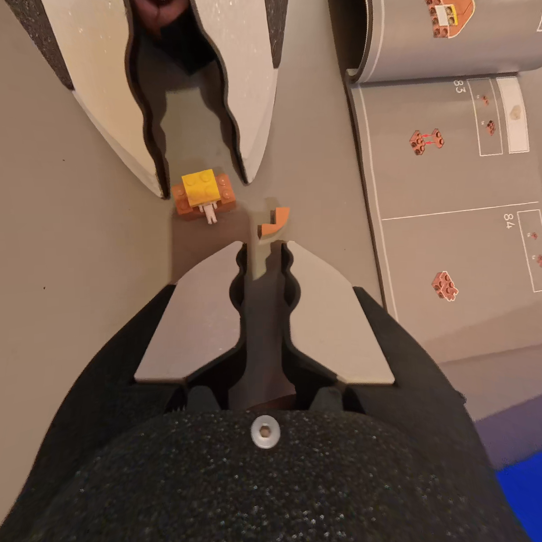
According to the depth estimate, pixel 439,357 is 16.0 centimeters from the camera.
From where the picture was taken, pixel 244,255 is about 12.1 centimeters away.
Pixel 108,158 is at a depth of 14.3 centimeters.
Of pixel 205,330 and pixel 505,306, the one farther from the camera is pixel 505,306.
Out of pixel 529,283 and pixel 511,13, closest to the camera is pixel 511,13.
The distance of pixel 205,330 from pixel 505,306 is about 19.6 centimeters.
